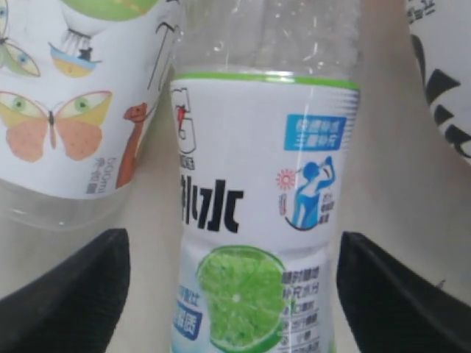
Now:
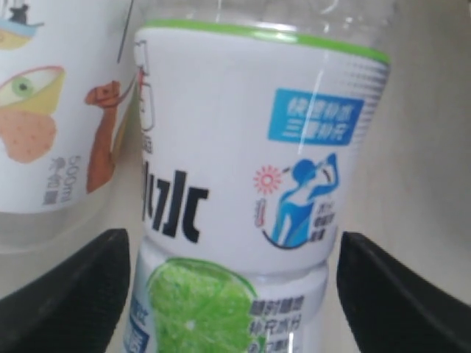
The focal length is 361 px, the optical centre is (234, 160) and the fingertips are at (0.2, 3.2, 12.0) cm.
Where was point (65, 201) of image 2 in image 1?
[101, 192]
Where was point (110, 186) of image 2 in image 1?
[130, 185]
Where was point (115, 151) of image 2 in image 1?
[137, 157]
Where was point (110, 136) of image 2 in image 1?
[136, 145]
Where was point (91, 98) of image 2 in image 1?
[128, 114]
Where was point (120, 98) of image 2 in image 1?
[146, 115]
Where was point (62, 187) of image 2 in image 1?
[100, 181]
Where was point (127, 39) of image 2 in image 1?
[156, 73]
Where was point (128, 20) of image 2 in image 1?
[157, 60]
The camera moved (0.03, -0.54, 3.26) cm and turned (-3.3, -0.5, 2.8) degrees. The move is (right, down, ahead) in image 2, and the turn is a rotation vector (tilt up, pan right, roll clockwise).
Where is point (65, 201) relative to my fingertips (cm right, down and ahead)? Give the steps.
In image 1: (101, 192)
Lens distortion: small
With the camera's turn undone = (101, 192) rotated by (3.3, 0.5, -2.8) degrees = (106, 177)
Disparity in x = 106 - 65 = 41 px
Pixels from centre = 106 - 234 = -128 px
Depth = (focal length · move right - pixels from centre · move ahead) / disparity = (361 · 0.03 - (-128) · 3.26) / 41 = (10.83 - (-417.28)) / 41 = 428.11 / 41 = 10.4 cm
Right of the camera = (x - centre x) · depth / focal length = (65 - 234) · 10.4 / 361 = -4.9 cm
Down from the camera = (y - centre y) · depth / focal length = (201 - 160) · 10.4 / 361 = 1.2 cm
From the fingertips = (right, down, depth) - fingertips = (-4.9, 1.2, 10.4) - (0.2, 3.2, 12.0) = (-5.1, -2.0, -1.6) cm
Would the fingertips close on that exact spot? no
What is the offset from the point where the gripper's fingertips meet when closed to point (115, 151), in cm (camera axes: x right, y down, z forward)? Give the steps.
In image 1: (137, 157)
Lens distortion: small
With the camera's turn undone = (137, 157) rotated by (3.3, 0.5, -2.8) degrees = (140, 141)
Disparity in x = 140 - 115 = 25 px
Pixels from centre = 140 - 234 = -94 px
Depth = (focal length · move right - pixels from centre · move ahead) / disparity = (361 · 0.03 - (-94) · 3.26) / 25 = (10.83 - (-306.44)) / 25 = 317.27 / 25 = 12.7 cm
Right of the camera = (x - centre x) · depth / focal length = (115 - 234) · 12.7 / 361 = -4.2 cm
Down from the camera = (y - centre y) · depth / focal length = (151 - 160) · 12.7 / 361 = -0.3 cm
From the fingertips = (right, down, depth) - fingertips = (-4.2, -0.3, 12.7) - (0.2, 3.2, 12.0) = (-4.4, -3.5, 0.7) cm
Would the fingertips close on that exact spot? no
